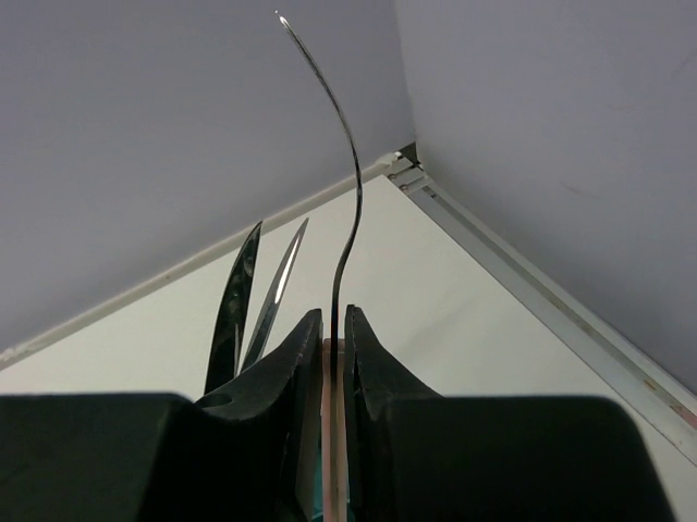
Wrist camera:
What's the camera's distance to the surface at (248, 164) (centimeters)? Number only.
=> 49.7
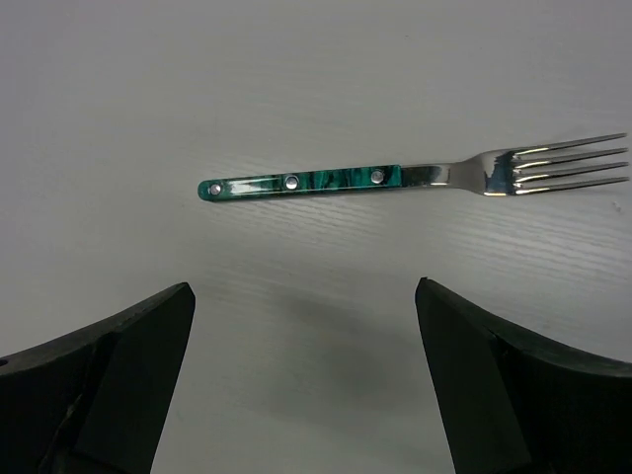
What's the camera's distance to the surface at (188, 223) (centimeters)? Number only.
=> 23.0
